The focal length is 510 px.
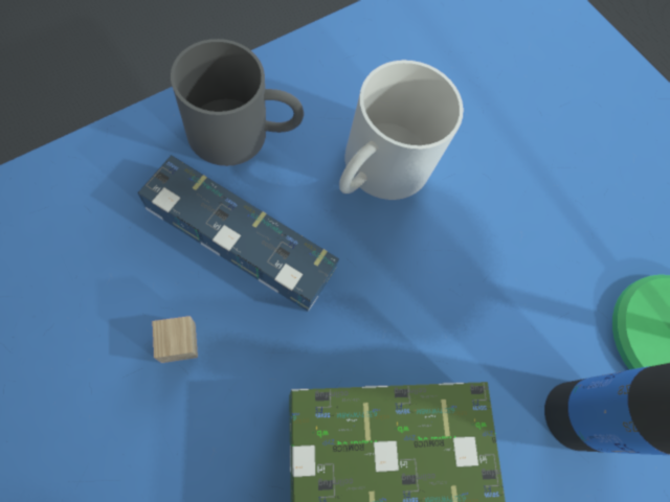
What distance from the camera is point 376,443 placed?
14.60 inches

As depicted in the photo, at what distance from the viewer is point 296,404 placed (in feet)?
1.227

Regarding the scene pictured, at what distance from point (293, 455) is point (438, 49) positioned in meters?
0.465

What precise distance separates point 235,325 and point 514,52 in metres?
0.450

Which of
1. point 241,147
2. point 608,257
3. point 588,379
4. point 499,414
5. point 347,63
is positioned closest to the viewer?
point 588,379

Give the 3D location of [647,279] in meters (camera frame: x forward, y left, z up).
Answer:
(0.496, -0.306, -0.028)

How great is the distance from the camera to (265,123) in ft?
1.625

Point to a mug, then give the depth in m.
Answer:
[403, 117], 0.525 m

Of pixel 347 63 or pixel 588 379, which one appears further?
pixel 347 63

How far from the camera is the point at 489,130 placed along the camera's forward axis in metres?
0.555

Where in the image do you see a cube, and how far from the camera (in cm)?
(175, 339), 41.1 cm

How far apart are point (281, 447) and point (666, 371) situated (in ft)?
0.947

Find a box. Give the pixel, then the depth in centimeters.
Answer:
(239, 232), 44.2 centimeters

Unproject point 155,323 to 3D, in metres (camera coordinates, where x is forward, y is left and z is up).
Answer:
(0.413, 0.147, -0.059)

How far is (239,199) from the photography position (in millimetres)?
453

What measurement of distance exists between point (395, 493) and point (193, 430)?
0.171 metres

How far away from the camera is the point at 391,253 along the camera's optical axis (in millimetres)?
491

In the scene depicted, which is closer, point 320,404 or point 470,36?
point 320,404

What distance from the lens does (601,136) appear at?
57.0 centimetres

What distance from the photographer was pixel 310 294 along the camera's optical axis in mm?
430
